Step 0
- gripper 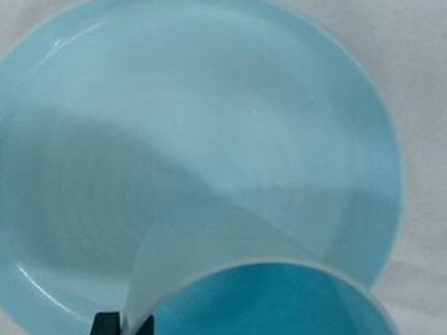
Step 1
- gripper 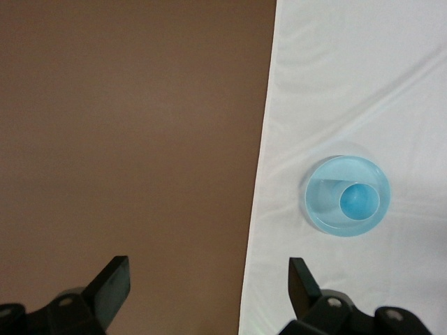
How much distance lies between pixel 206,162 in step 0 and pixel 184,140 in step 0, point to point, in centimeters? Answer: 1.4 centimetres
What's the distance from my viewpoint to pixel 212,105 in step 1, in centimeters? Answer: 60.8 centimetres
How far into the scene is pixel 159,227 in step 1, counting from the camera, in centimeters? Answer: 65.4 centimetres
